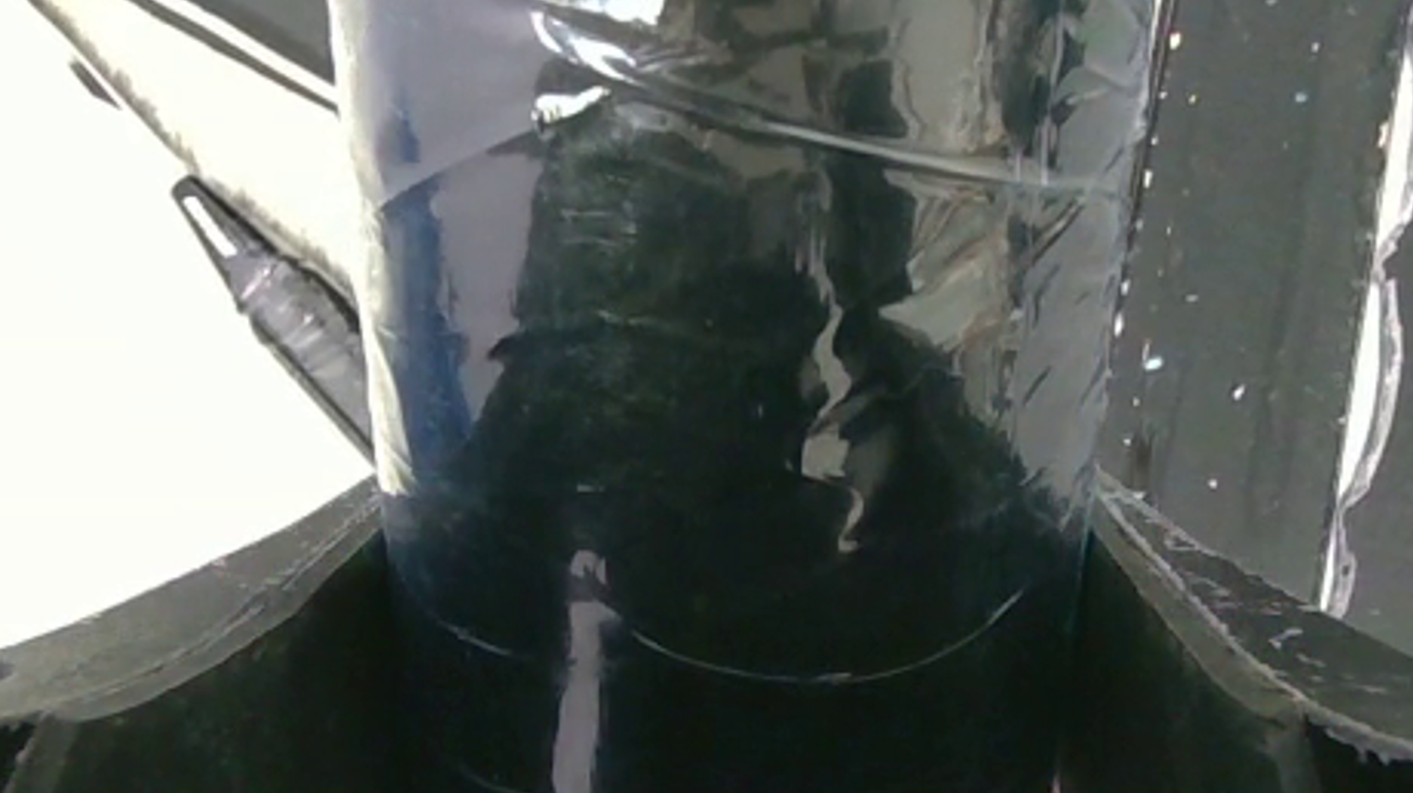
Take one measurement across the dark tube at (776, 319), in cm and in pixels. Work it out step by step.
Physical span ~ 5.8 cm
Edges: (367, 319), (1107, 319)
Apparent span = 1107 - 367 = 740 px
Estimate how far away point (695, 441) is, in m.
0.082
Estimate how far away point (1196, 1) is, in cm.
33.3
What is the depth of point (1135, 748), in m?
0.103
